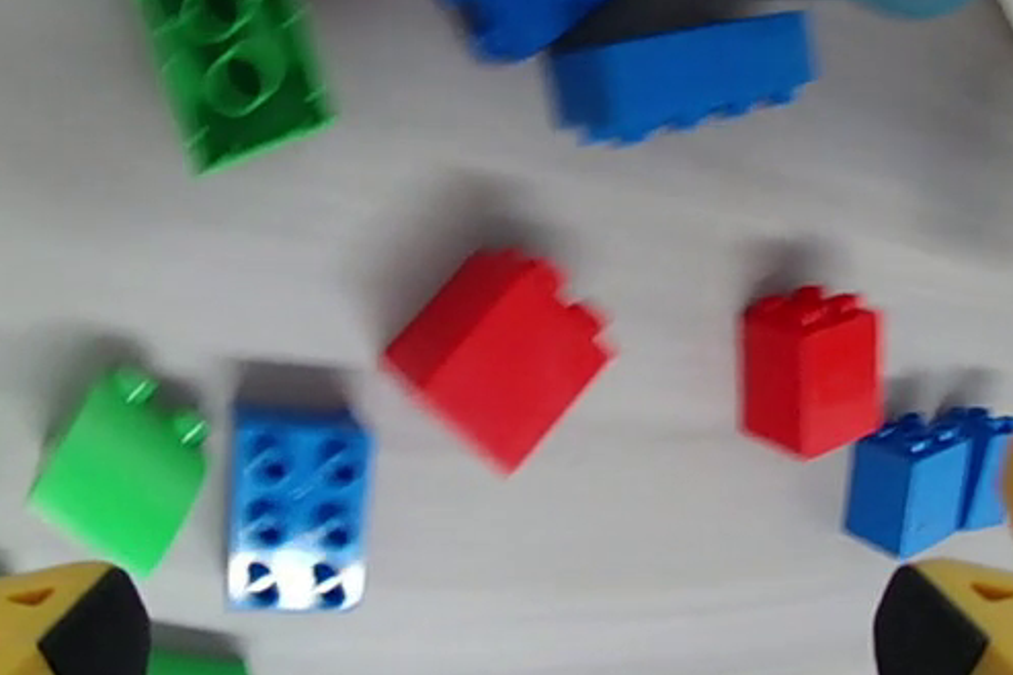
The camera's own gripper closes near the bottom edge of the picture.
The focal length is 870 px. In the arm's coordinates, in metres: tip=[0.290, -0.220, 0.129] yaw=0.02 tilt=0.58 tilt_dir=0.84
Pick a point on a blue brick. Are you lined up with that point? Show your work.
Blue brick: pixel (298, 507)
Going straight down, the gripper lands at: (294, 409)
Error right in the picture ≈ -0.001 m
Error up in the picture ≈ -0.022 m
Picture right, in the arm's axes = (cos(yaw), sin(yaw)) = (cos(0.02), sin(0.02)) = (1.000, 0.020)
Picture up, in the arm's axes = (-sin(yaw), cos(yaw)) = (-0.020, 1.000)
Move = error right × picture right + error up × picture up = -0.001 × (1.000, 0.020) + (-0.022) × (-0.020, 1.000) = (-0.001, -0.022) m
New position = tip + move = (0.290, -0.220) + (-0.001, -0.022) = (0.289, -0.242) m
Distance to move = √((-0.001)² + (-0.022)²) = 0.022 m
Lined up (within 0.02 m)? 0.022 ≥ 0.02, so no
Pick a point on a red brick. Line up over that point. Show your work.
Red brick: pixel (501, 358)
Going straight down, the gripper lands at: (294, 409)
Error right in the picture ≈ 0.042 m
Error up in the picture ≈ 0.013 m
Picture right, in the arm's axes = (cos(yaw), sin(yaw)) = (cos(0.02), sin(0.02)) = (1.000, 0.020)
Picture up, in the arm's axes = (-sin(yaw), cos(yaw)) = (-0.020, 1.000)
Move = error right × picture right + error up × picture up = 0.042 × (1.000, 0.020) + 0.013 × (-0.020, 1.000) = (0.042, 0.014) m
New position = tip + move = (0.290, -0.220) + (0.042, 0.014) = (0.332, -0.206) m
Distance to move = √(0.042² + 0.014²) = 0.044 m
Lined up before the move (within 0.02 m)? 0.044 ≥ 0.02, so no
